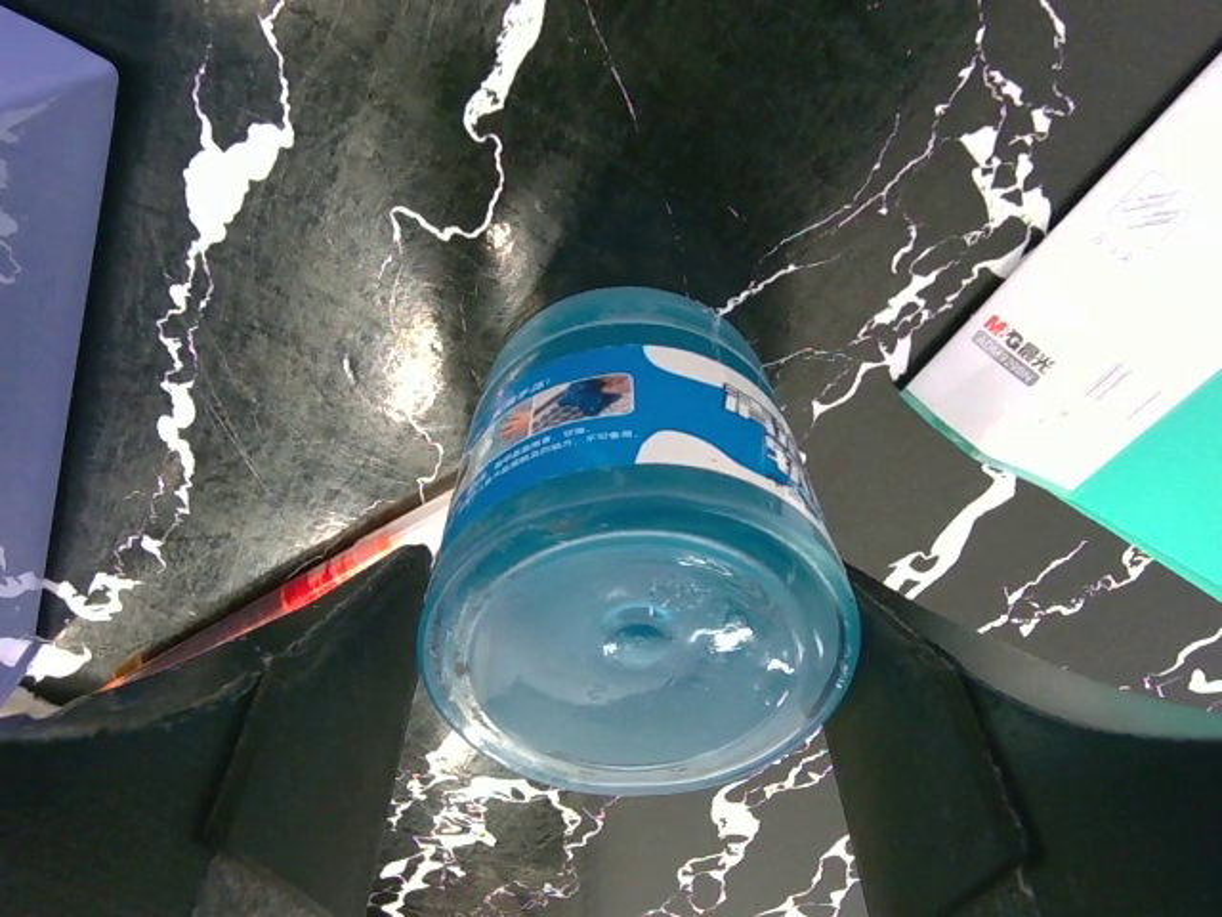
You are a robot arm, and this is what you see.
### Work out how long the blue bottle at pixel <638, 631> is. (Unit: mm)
Probably 84 mm.

